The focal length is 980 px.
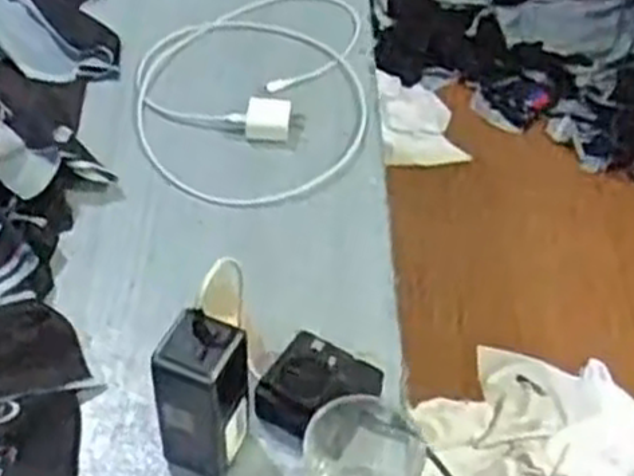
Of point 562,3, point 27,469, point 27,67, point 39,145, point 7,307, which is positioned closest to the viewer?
point 27,469

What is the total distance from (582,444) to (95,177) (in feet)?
3.129

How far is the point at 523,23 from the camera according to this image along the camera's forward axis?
221.6 centimetres

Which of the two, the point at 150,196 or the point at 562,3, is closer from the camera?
the point at 150,196

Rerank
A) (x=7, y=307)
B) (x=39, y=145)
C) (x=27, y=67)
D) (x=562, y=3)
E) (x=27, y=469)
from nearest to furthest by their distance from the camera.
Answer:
(x=27, y=469), (x=7, y=307), (x=39, y=145), (x=27, y=67), (x=562, y=3)

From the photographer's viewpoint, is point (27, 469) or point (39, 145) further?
point (39, 145)

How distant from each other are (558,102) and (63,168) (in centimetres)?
144.8

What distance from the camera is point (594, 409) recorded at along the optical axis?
1.563 meters

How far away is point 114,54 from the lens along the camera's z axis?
1051mm

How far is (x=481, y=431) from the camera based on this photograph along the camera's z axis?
61.62 inches

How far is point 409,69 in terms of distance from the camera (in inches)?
87.78

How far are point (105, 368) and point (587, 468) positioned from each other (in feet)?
3.190

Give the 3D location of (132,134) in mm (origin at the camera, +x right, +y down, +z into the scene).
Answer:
(-188, -105, 984)

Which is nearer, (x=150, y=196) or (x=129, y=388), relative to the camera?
(x=129, y=388)

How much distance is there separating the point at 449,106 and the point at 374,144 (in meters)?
1.203

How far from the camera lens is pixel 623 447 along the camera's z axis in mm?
1552

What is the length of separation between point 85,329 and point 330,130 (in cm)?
33.6

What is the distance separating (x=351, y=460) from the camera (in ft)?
2.381

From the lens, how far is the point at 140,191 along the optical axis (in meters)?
0.931

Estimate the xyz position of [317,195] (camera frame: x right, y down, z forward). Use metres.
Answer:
(-0.001, -0.041, 0.940)

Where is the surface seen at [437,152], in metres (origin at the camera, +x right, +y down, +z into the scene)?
(0.247, -0.177, 2.039)

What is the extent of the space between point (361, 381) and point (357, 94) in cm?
37.6

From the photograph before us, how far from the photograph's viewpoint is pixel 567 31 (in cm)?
215.5
